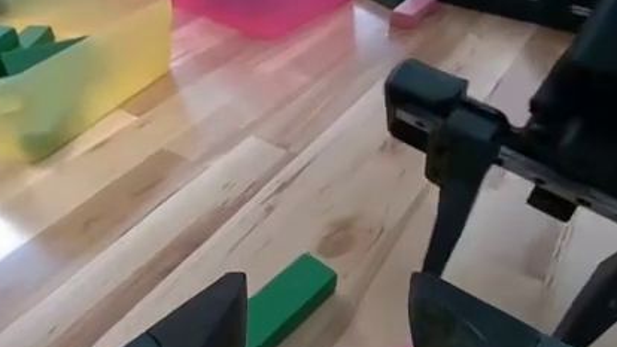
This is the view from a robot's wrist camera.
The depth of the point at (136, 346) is 6.8 centimeters.
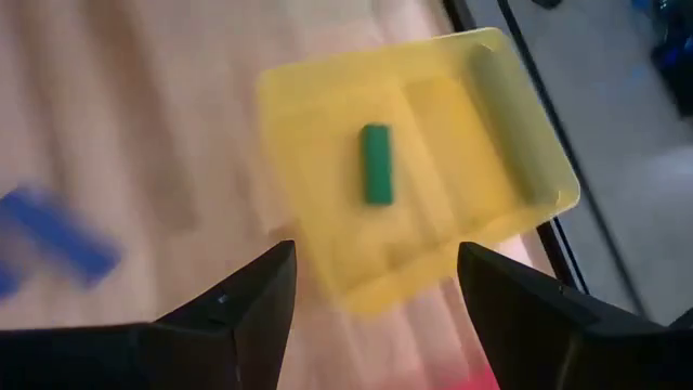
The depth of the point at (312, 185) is 30.5 centimeters.
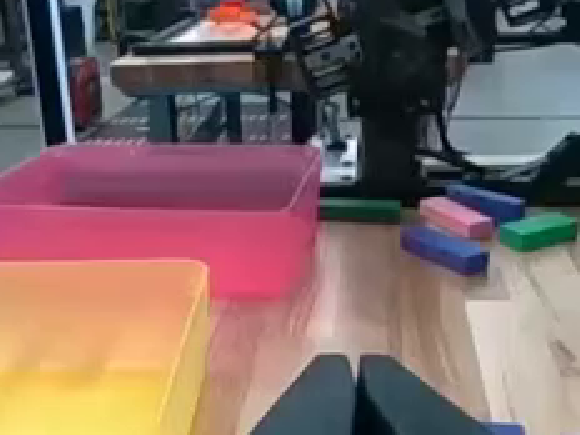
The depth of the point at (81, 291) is 47.5 centimeters.
